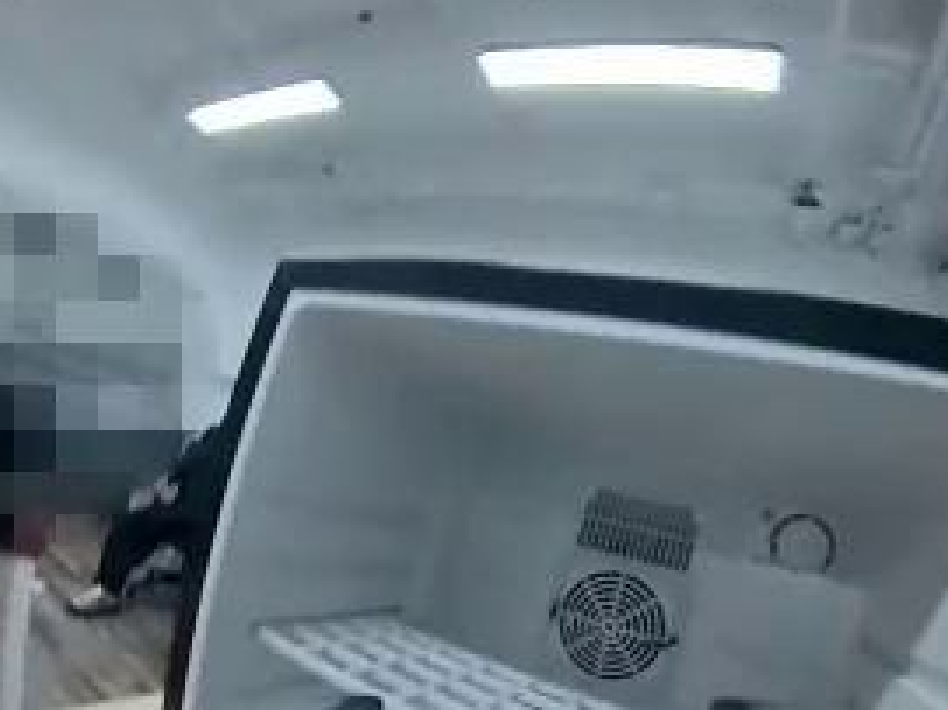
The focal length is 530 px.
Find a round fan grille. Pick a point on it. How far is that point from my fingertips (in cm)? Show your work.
Where the fingertips would meet: pixel (517, 685), depth ≈ 10.7 cm
Round fan grille: pixel (613, 624), depth ≈ 37.4 cm
Ahead = object depth - fingertip depth = 37.4 - 10.7 = 26.7 cm
Right of the fingertips ≈ 5.4 cm
Down from the fingertips ≈ 8.5 cm
Distance = √(ahead² + right² + down²) = √(26.7² + 5.4² + 8.5²) = 28.5 cm
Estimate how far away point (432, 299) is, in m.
0.244
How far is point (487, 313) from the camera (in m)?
0.232
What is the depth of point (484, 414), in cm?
41.0
